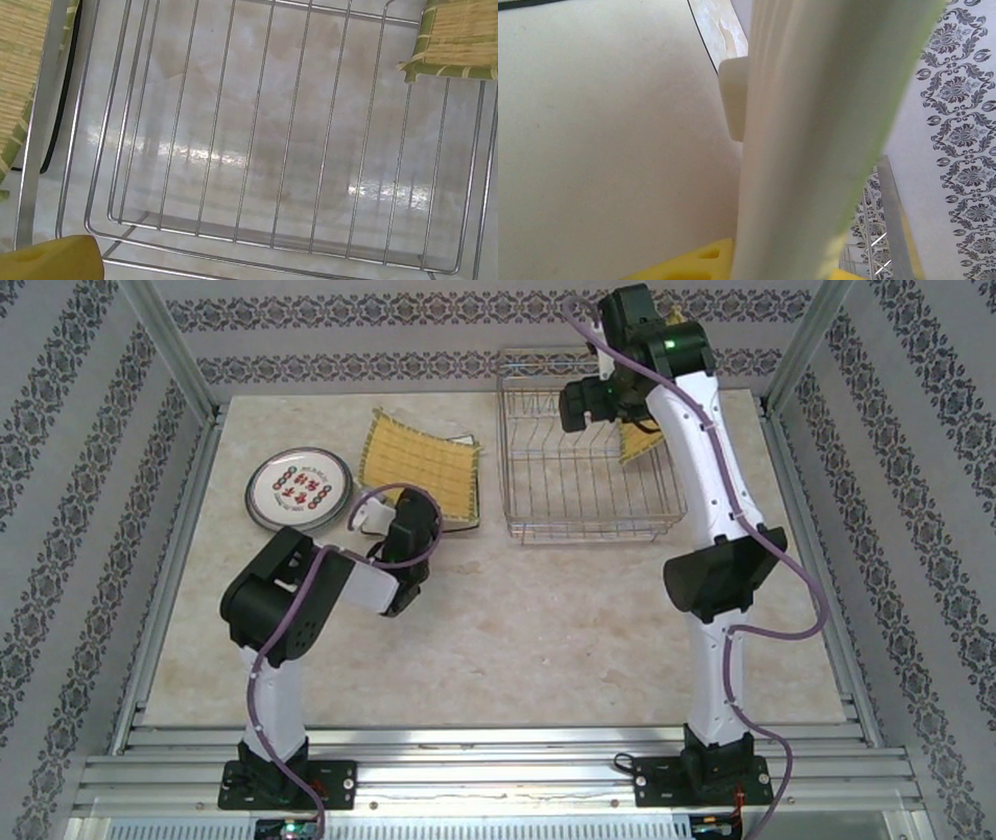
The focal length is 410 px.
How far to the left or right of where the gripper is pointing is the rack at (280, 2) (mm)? Probably 17 mm to the left.
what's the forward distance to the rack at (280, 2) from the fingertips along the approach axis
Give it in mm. I'd say 287 mm.
